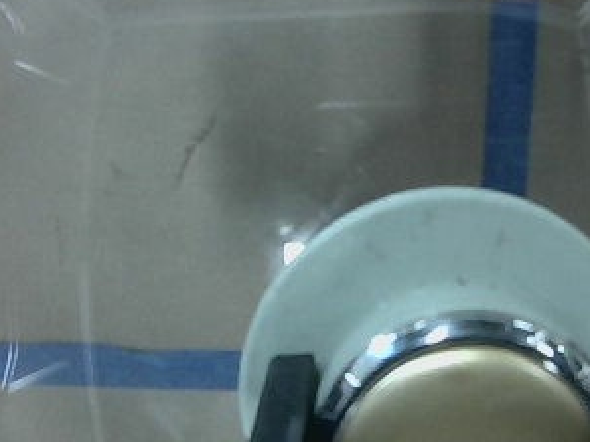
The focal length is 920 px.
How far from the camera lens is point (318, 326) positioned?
15.3cm

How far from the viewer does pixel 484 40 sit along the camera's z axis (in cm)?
19.6

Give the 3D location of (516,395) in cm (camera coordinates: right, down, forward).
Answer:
(3.1, 2.5, 12.9)

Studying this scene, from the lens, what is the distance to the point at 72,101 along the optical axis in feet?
0.68

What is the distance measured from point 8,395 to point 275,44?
104 millimetres

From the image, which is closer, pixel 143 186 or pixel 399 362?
pixel 399 362

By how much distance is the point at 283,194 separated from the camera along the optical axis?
20.8 centimetres

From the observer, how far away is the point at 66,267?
0.22 metres

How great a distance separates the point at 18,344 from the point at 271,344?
9.0 cm

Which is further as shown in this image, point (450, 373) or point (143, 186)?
point (143, 186)

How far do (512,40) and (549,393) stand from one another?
93mm

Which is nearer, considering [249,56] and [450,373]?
[450,373]

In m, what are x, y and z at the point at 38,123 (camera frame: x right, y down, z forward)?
(-0.056, -0.022, 0.209)

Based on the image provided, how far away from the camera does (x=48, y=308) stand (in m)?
0.22

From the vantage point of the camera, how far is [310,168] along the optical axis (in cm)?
20.6

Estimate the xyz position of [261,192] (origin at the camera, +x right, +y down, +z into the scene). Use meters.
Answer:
(-0.007, -0.006, 0.209)

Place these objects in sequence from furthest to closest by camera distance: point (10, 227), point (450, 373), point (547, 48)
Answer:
point (10, 227) > point (547, 48) > point (450, 373)

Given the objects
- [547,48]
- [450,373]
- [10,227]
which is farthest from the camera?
[10,227]

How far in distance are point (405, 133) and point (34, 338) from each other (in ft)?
0.32

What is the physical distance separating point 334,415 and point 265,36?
0.10 meters

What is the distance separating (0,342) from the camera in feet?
0.73

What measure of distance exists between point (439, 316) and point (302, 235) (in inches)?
3.03

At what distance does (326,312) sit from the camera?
152 mm
